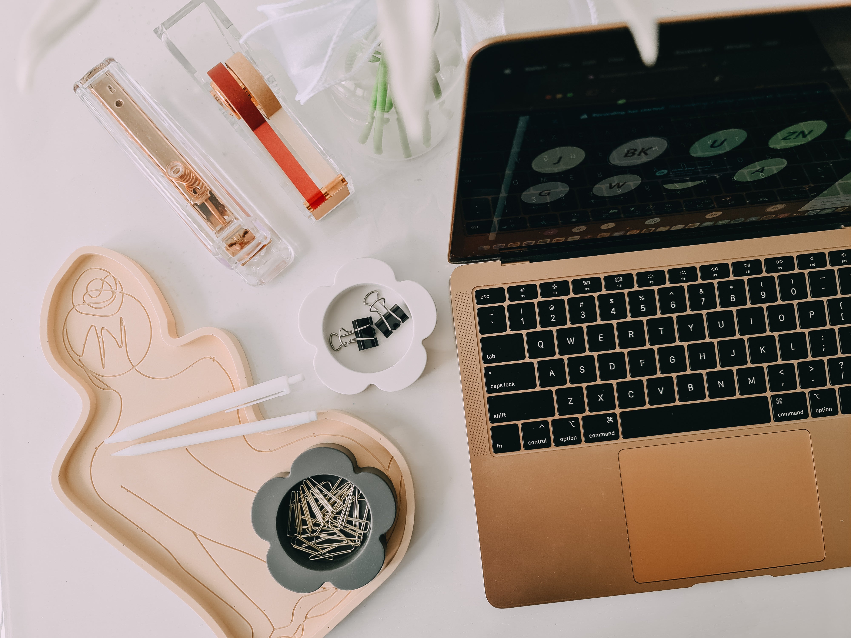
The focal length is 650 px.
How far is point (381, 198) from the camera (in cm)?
44.5
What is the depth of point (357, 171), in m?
0.45
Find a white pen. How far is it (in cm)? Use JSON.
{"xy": [218, 435], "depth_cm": 42.2}
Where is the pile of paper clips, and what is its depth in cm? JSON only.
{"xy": [327, 518], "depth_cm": 41.8}
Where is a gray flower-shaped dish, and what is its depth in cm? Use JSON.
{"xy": [297, 561], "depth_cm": 40.0}
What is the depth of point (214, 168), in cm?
45.2
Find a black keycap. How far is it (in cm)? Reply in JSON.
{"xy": [695, 417], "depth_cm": 40.9}
